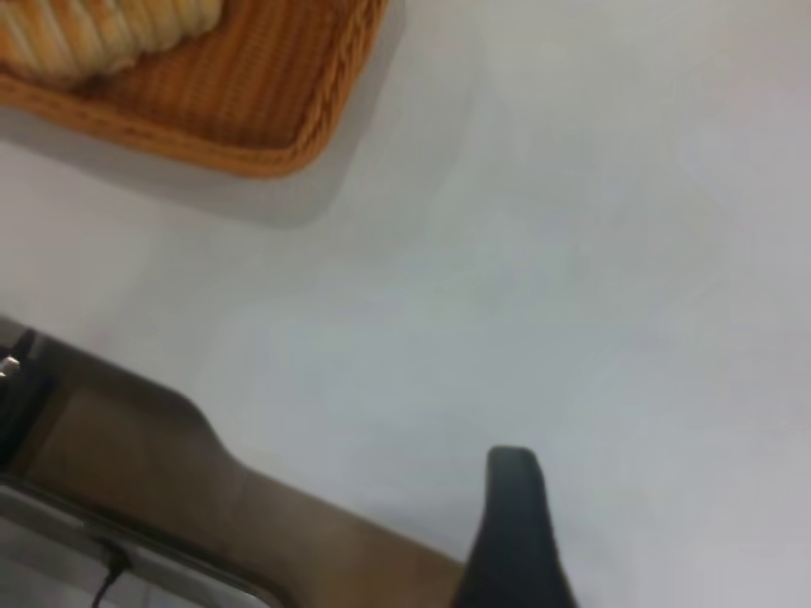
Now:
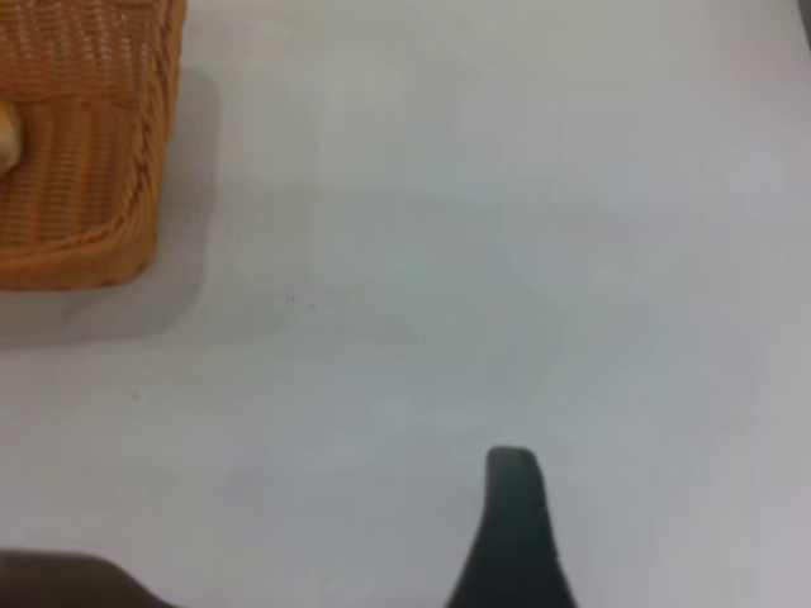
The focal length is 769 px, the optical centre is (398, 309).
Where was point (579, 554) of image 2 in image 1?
[571, 546]
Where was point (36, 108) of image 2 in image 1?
out of view
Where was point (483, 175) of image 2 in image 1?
[621, 183]
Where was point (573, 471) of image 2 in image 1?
[593, 479]
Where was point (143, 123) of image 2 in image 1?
[339, 61]
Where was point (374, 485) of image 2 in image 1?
[424, 429]
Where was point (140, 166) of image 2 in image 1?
[325, 103]
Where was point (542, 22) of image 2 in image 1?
[740, 42]
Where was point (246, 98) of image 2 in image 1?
[432, 27]
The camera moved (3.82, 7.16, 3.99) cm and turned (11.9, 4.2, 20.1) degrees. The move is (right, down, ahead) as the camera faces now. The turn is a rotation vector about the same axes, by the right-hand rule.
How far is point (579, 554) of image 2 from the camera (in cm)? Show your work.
Same point in image 1: (571, 546)
Lens distortion: small
Corrected for the turn = (571, 546) rotated by (-11.9, -4.2, -20.1) degrees = (629, 654)
Shift in y = 654 − 554 = 100 px
Pixels from centre = 654 − 309 = 345 px
Depth = (focal length × move down − pixels from centre × move ahead) / shift = (769 × 7.16 − 345 × 3.99) / 100 = (5506.04 − 1376.55) / 100 = 4129.49 / 100 = 41.3 cm
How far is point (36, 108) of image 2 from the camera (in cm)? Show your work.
Same point in image 1: out of view, so can't triangulate
Depth by eye ≈ 50.5 cm
